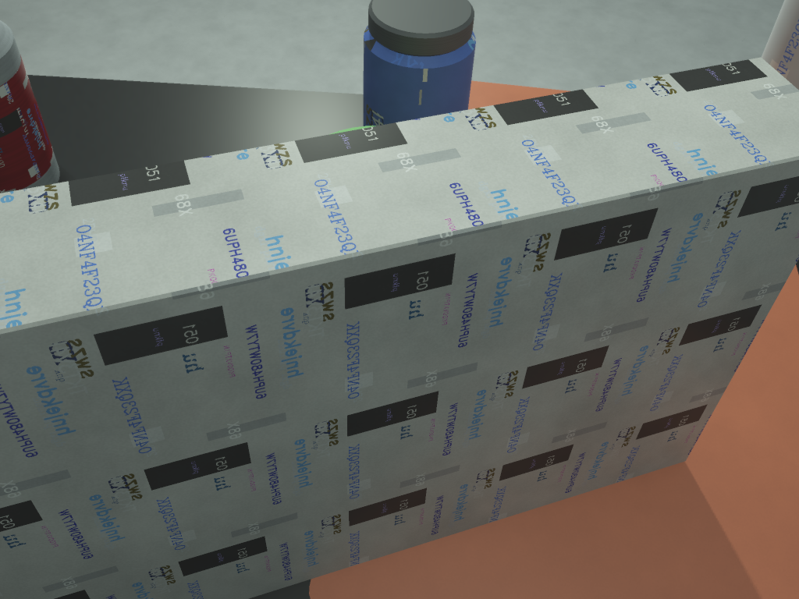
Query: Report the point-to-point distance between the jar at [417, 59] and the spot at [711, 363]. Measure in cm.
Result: 25.1 cm
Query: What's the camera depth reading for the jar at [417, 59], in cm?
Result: The jar at [417, 59] sits about 48.6 cm away.
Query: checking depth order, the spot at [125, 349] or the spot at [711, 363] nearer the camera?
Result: The spot at [125, 349].
